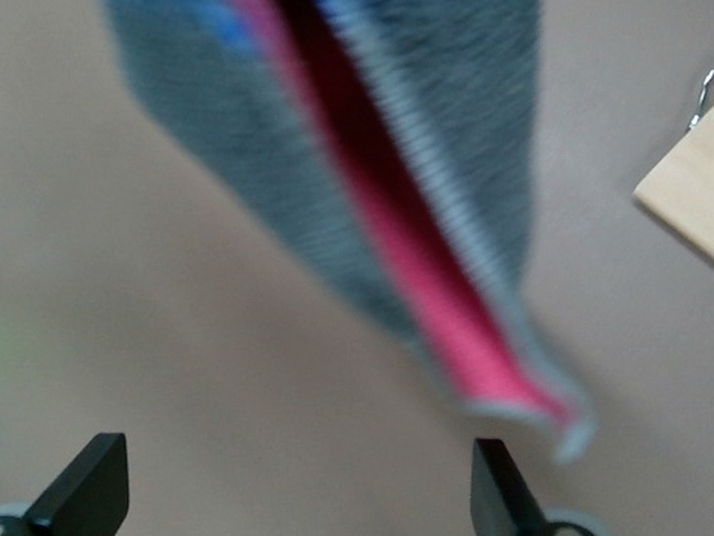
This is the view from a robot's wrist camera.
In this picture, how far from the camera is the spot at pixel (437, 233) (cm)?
Depth: 17.4 cm.
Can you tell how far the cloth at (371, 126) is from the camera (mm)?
Maybe 162 mm.
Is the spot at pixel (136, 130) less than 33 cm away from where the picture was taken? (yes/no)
No.
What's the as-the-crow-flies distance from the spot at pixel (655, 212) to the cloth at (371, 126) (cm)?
Somewhere around 32.4 cm.
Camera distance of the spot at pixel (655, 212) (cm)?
I'd estimate 41.2 cm.
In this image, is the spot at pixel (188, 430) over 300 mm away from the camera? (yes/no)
Yes.
